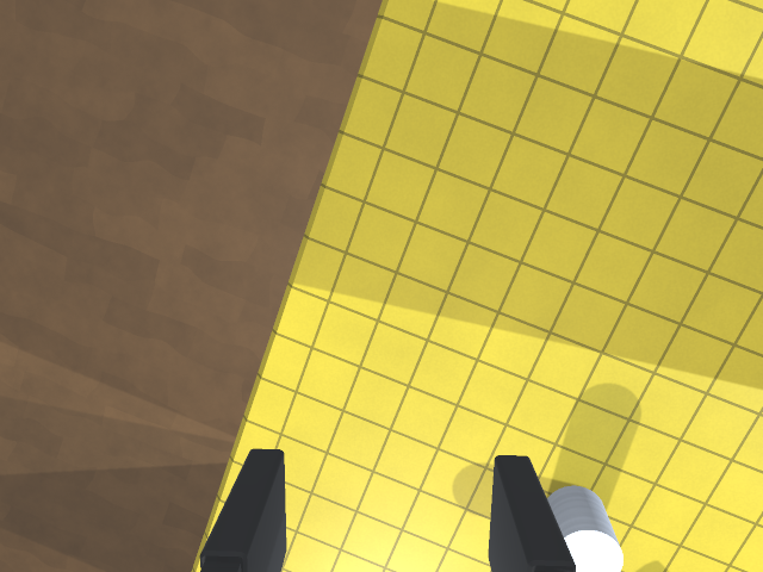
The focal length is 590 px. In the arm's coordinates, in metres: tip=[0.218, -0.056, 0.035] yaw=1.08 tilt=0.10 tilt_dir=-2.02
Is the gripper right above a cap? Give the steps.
Cap: at (587, 529)
Going straight down, the gripper lands at: (414, 372)
Offset right in the picture ≈ 0.051 m
Offset up in the picture ≈ -0.035 m
Picture right, in the arm's axes = (cos(yaw), sin(yaw)) = (cos(1.08), sin(1.08)) = (0.471, 0.882)
Picture up, in the arm's axes = (-sin(yaw), cos(yaw)) = (-0.882, 0.471)
Move = offset right × picture right + offset up × picture up = 0.051 × (0.471, 0.882) + (-0.035) × (-0.882, 0.471) = (0.055, 0.028) m
Goal = tip + move = (0.218, -0.056) + (0.055, 0.028) = (0.273, -0.028) m
Length of the move = √(0.055² + 0.028²) = 0.062 m
Lined up (within 0.02 m)? 0.062 ≥ 0.02, so no
